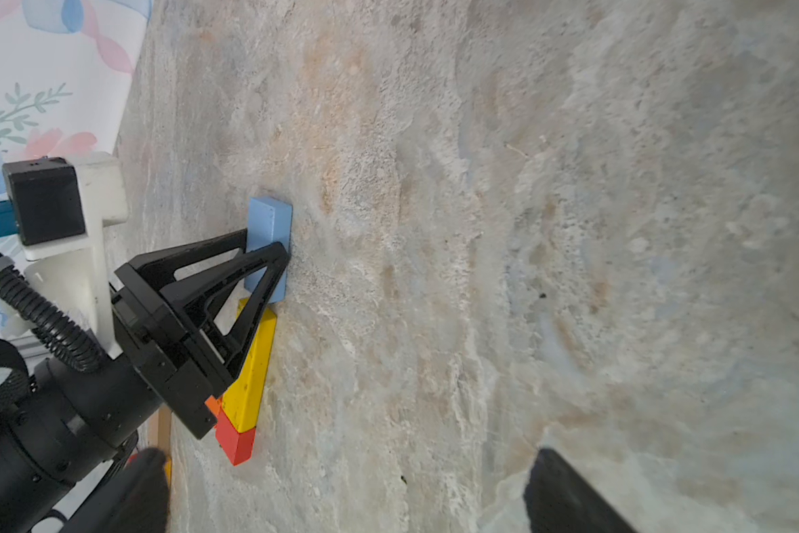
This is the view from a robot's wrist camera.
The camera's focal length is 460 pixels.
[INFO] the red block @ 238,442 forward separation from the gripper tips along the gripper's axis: 17.0 centimeters
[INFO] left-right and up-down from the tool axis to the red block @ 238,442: 8.6 centimeters to the left; 20.5 centimeters down
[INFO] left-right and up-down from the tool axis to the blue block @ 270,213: 5.7 centimeters to the left; 4.6 centimeters down
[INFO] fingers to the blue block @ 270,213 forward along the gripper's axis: 20.7 centimeters
